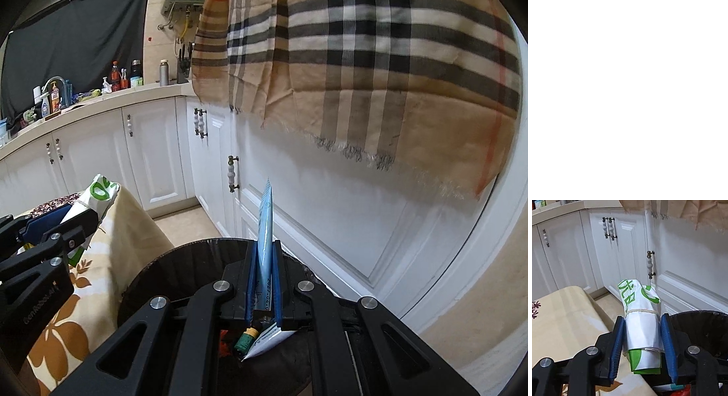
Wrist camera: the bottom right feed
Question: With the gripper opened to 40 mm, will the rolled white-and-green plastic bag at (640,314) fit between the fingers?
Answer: yes

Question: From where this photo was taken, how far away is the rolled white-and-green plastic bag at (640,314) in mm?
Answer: 116

